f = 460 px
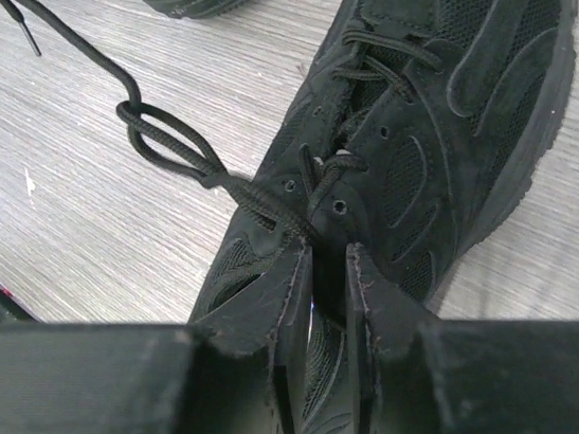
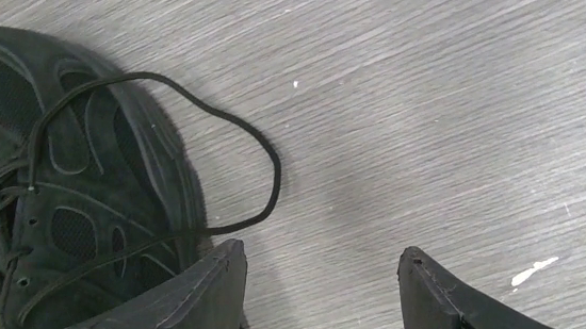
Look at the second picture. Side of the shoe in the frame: left.
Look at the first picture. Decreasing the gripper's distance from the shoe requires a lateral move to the right.
